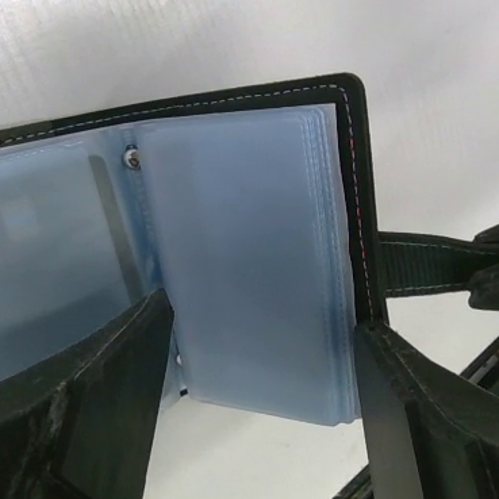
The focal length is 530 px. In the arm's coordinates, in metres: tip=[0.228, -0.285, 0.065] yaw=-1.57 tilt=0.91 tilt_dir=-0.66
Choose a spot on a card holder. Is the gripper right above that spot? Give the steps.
Card holder: at (223, 203)
Going straight down, the gripper lands at: (232, 318)
Gap right in the image ≈ -0.004 m
Gap up in the image ≈ 0.035 m
Image right, in the arm's axes = (cos(yaw), sin(yaw)) = (cos(-1.57), sin(-1.57)) = (0.001, -1.000)
Image up, in the arm's axes = (-sin(yaw), cos(yaw)) = (1.000, 0.001)
Move = gap right × image right + gap up × image up = -0.004 × (0.001, -1.000) + 0.035 × (1.000, 0.001) = (0.035, 0.004) m
New position = tip + move = (0.228, -0.285) + (0.035, 0.004) = (0.263, -0.281) m
Length of the move = √(0.035² + 0.004²) = 0.035 m
Lined up (within 0.02 m)? 0.035 ≥ 0.02, so no
